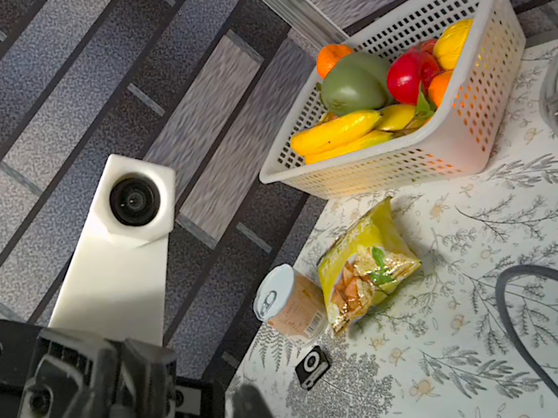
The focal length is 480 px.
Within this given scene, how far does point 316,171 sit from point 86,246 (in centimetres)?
51.4

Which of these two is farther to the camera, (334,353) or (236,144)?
(236,144)

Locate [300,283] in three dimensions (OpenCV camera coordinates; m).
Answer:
(0.020, 0.084, 0.641)

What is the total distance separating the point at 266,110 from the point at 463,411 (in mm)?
506

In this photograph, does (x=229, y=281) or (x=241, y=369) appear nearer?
(x=241, y=369)

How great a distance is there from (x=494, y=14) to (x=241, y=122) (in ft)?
1.24

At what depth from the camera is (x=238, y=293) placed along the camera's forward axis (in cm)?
80.7

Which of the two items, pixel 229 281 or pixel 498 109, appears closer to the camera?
pixel 498 109

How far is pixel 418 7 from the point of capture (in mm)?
709

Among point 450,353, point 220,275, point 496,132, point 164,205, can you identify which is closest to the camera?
point 164,205

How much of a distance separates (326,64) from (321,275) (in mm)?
316

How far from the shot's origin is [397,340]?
555 mm

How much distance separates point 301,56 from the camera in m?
0.86

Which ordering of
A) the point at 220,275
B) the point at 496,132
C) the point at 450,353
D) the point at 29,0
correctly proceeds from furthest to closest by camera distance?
the point at 220,275 > the point at 29,0 > the point at 496,132 > the point at 450,353

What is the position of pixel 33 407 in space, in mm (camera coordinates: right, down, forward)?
(-85, 65, 161)

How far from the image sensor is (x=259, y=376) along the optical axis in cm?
69.2

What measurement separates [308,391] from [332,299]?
0.337 feet

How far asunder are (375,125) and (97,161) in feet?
1.30

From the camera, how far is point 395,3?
749 millimetres

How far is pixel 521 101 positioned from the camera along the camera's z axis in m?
0.61

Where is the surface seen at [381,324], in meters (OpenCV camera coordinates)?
(0.102, 0.112, 0.585)

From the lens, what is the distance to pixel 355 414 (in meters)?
0.55

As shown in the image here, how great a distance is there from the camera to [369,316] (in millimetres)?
604
